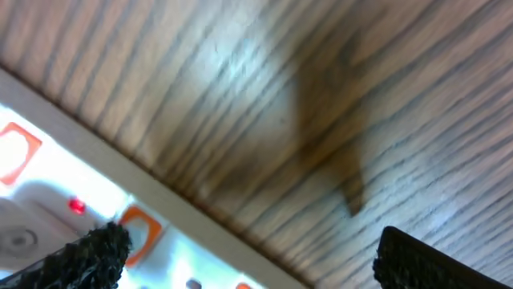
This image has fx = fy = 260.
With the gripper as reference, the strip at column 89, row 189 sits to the left.
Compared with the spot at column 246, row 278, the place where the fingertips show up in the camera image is higher.
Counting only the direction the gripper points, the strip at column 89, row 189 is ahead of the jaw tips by 1.1 cm.
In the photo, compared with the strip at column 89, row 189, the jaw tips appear lower.
